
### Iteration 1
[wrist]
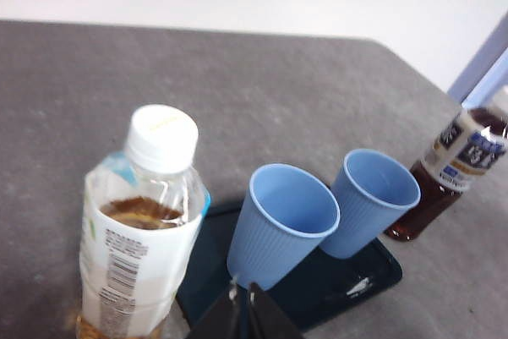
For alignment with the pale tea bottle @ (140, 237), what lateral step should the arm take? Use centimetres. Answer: left 5.0

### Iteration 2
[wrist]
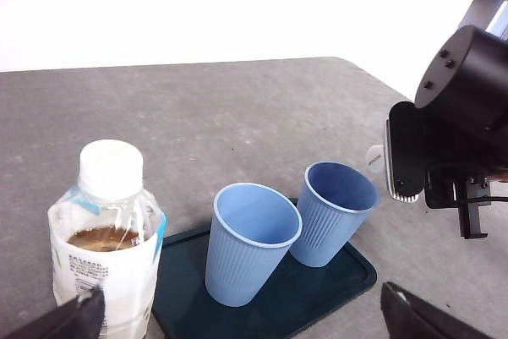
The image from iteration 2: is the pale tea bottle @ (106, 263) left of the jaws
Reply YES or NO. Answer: YES
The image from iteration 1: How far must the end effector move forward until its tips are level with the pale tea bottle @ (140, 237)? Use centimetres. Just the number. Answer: 6.0
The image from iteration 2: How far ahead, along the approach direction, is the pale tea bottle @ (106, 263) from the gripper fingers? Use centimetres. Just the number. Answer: 7.5
